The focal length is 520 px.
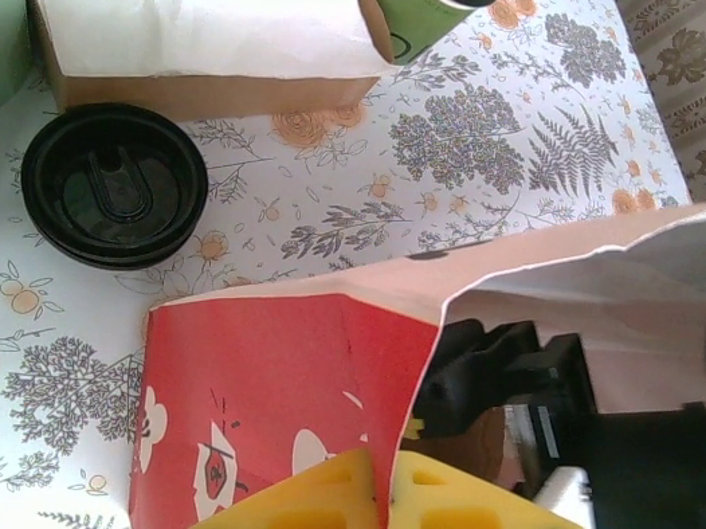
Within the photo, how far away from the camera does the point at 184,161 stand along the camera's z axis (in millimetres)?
302

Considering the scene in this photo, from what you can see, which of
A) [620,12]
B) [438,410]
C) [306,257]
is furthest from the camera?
[620,12]

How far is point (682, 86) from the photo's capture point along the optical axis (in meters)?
0.659

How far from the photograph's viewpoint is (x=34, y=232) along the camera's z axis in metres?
0.291

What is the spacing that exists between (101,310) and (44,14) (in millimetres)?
160

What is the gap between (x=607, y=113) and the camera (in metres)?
0.574

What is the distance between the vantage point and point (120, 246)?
280 mm

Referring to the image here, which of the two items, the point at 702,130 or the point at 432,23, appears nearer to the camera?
the point at 432,23

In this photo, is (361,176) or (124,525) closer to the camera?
(124,525)

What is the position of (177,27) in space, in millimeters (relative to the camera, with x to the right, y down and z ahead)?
(-98, -133, 301)

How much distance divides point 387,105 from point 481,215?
0.396 feet

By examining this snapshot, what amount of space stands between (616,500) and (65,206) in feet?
0.930

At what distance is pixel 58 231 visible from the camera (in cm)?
26.5

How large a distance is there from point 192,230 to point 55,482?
0.486 feet

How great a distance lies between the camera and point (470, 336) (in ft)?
0.641

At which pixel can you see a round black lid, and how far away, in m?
(113, 184), 0.297 m

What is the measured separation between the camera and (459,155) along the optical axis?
1.485 feet

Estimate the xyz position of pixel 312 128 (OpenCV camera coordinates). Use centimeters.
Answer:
(-3.0, -10.0, 39.1)
